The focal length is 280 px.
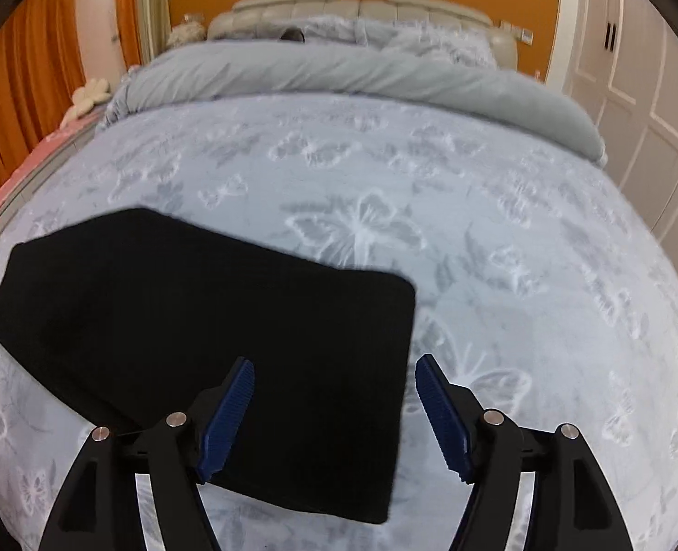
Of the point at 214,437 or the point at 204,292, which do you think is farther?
the point at 204,292

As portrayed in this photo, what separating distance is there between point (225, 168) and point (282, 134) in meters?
0.14

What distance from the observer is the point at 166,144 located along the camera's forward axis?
47.4 cm

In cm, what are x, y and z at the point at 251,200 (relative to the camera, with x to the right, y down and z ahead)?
(-10.3, -8.8, 31.7)

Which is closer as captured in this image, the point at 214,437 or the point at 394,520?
the point at 214,437

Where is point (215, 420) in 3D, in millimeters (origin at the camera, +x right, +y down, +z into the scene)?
(-37, 43, 71)

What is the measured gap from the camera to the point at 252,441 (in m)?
0.15

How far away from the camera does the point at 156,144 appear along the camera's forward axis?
482mm

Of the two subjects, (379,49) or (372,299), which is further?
(379,49)

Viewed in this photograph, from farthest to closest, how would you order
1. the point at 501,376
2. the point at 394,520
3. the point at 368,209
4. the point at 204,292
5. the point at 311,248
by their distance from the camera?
the point at 368,209
the point at 311,248
the point at 204,292
the point at 501,376
the point at 394,520

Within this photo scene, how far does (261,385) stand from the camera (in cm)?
17.2

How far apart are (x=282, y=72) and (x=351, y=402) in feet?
2.74

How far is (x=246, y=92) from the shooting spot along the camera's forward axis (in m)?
0.69

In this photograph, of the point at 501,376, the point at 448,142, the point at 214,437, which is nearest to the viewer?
the point at 214,437

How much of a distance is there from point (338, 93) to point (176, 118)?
0.45m

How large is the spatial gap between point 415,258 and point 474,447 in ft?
0.69

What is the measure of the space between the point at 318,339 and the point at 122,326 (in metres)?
0.17

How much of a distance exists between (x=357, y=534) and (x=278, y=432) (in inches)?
3.29

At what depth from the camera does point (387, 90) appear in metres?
0.63

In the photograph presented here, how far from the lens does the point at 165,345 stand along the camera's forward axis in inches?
7.29

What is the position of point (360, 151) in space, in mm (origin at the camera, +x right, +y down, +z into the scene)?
(32, -189, 405)

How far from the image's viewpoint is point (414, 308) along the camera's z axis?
220 millimetres

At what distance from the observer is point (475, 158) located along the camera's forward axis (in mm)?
425
